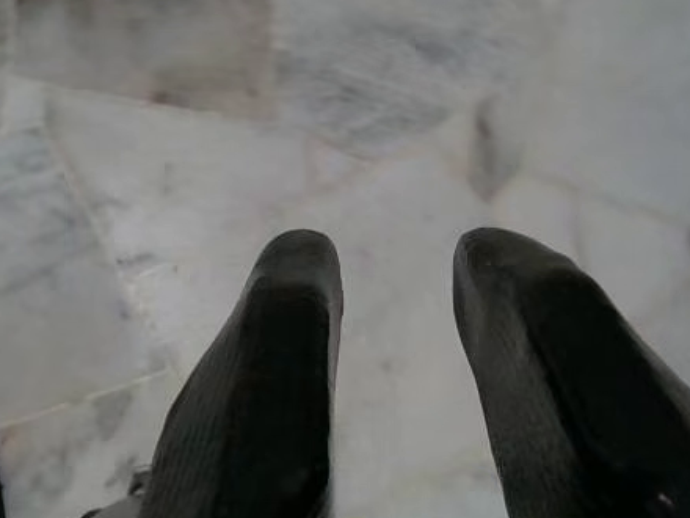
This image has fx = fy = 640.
Give the depth of pixel 290,91 relative to the camera. Report lengths in meters. No need to be exact.
0.74

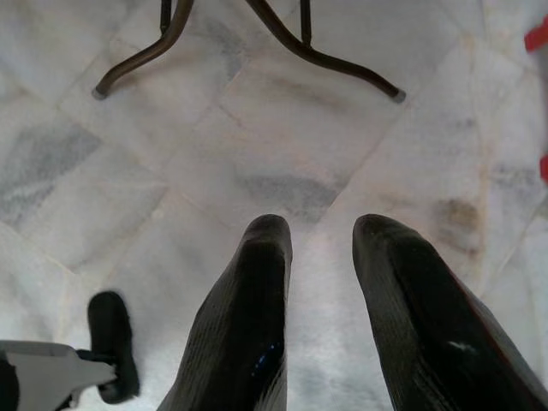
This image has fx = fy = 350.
Give the depth of pixel 303,18 relative to the camera. Report lengths in meters. No need to be exact.
0.60

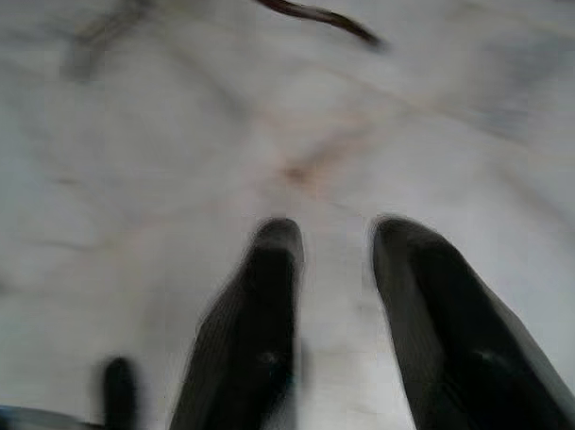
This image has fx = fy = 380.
Give the depth of pixel 112,261 relative to the camera. Report lengths in meters. No need to be exact.
0.77

